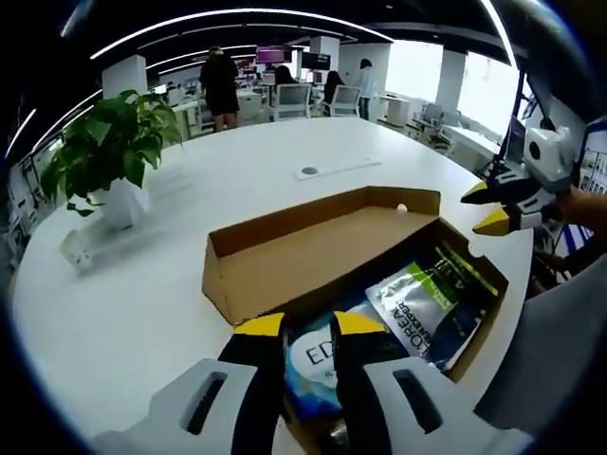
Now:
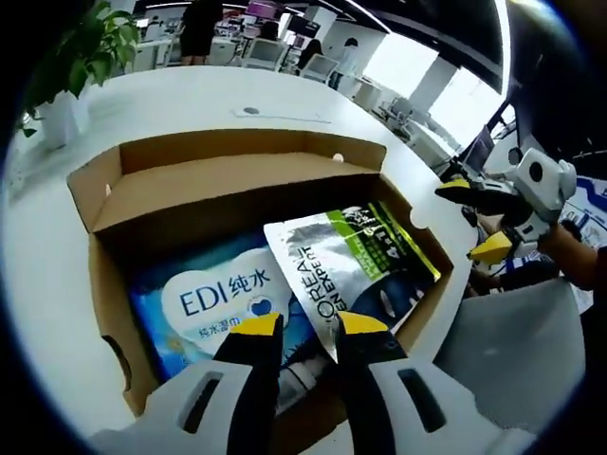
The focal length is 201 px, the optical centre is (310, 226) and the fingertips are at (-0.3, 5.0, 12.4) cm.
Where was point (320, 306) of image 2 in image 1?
[413, 339]
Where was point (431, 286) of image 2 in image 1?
[491, 304]
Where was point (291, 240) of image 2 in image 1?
[386, 296]
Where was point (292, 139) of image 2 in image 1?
[358, 197]
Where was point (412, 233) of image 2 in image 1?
[472, 262]
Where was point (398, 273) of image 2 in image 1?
[465, 300]
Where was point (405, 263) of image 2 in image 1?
[469, 291]
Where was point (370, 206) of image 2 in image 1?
[437, 249]
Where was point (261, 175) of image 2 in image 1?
[350, 248]
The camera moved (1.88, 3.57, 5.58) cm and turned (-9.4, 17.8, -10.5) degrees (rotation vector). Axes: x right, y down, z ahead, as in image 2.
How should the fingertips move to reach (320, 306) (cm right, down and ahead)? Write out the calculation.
Match in image 1: (413, 339)
Lens distortion: too large to triangulate
Depth ~ 12.9 cm
Right of the camera ~ 0.7 cm
Down from the camera ~ 5.4 cm
From the fingertips = (right, down, depth) - fingertips = (0.7, 5.4, 12.9) - (-0.3, 5.0, 12.4) = (1.0, 0.4, 0.5) cm
Between the fingers? yes
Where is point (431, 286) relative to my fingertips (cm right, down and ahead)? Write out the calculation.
Match in image 1: (491, 304)
Lens distortion: too large to triangulate
Depth ~ 18.4 cm
Right of the camera ~ 13.2 cm
Down from the camera ~ 6.6 cm
From the fingertips = (right, down, depth) - fingertips = (13.2, 6.6, 18.4) - (-0.3, 5.0, 12.4) = (13.5, 1.6, 6.0) cm
Between the fingers? no
